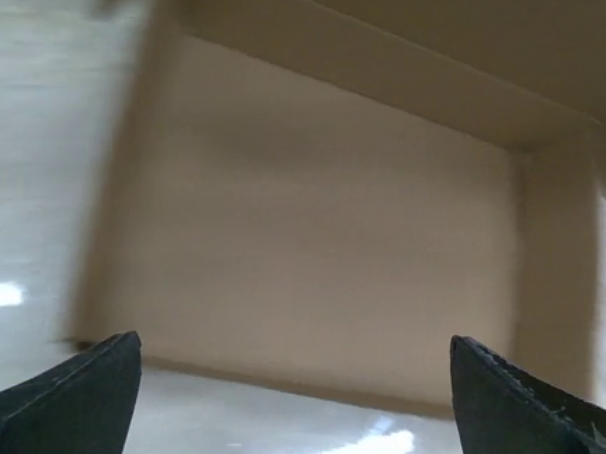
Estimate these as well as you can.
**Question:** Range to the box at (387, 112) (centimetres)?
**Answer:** ~34.7cm.

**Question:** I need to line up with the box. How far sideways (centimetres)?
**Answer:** Right by 5.1cm.

